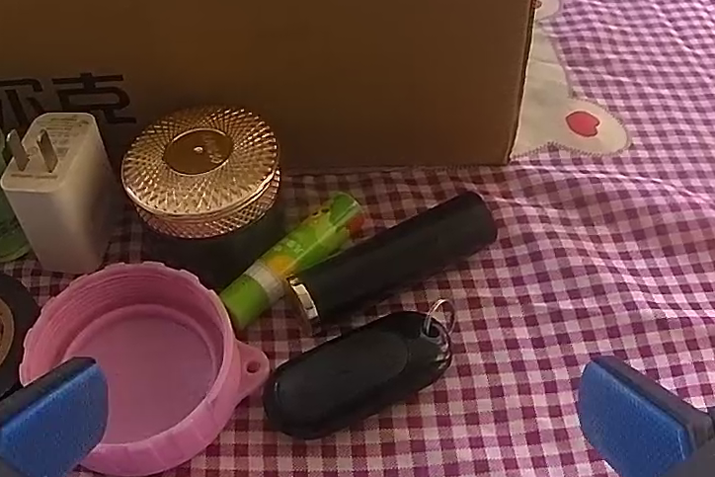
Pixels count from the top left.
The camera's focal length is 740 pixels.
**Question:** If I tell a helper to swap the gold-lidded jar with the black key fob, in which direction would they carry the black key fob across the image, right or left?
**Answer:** Left

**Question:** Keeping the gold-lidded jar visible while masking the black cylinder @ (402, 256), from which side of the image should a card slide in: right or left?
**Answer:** Right

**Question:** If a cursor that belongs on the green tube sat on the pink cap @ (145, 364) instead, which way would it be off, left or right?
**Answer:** Left

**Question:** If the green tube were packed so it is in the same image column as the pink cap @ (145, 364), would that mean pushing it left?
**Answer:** Yes

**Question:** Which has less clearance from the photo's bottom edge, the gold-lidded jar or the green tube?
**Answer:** The green tube

